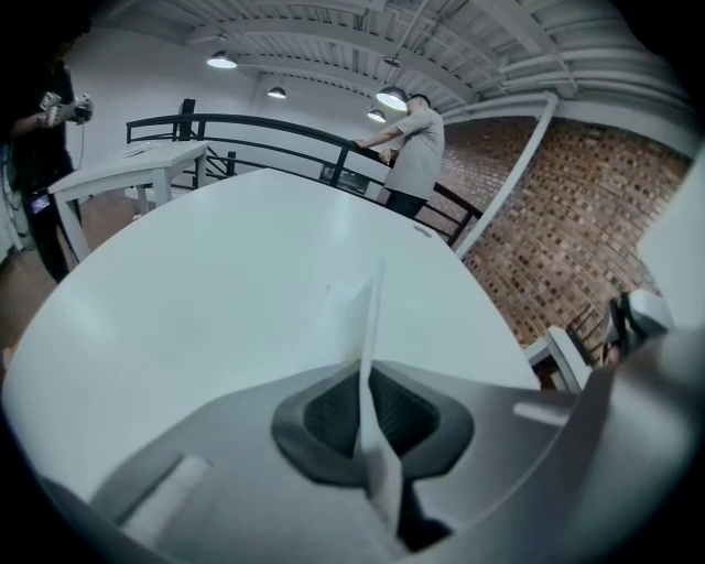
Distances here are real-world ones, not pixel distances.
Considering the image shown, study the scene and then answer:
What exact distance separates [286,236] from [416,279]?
196mm

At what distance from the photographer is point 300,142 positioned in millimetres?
4044

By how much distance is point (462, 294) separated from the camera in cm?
26.3

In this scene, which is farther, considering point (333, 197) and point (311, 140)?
point (311, 140)

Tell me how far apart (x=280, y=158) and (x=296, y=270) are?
18.317 feet

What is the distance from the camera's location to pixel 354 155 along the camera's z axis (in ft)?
15.33

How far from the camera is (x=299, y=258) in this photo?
0.594ft

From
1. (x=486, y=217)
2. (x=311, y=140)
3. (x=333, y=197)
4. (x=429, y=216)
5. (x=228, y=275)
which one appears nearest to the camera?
(x=228, y=275)

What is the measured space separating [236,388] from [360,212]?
38.8cm

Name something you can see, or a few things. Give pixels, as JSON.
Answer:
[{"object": "tissue", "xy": [358, 321]}]

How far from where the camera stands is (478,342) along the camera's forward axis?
185mm

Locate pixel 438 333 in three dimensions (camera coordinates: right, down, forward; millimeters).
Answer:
(90, 61, 174)

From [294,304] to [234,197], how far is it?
23.9cm

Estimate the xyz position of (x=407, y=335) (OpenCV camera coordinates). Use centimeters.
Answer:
(4.7, 5.6, 15.8)

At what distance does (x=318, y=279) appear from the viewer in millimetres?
168

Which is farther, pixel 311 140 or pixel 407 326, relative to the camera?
pixel 311 140

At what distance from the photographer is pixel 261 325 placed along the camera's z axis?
0.11 meters

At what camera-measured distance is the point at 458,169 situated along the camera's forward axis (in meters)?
2.04
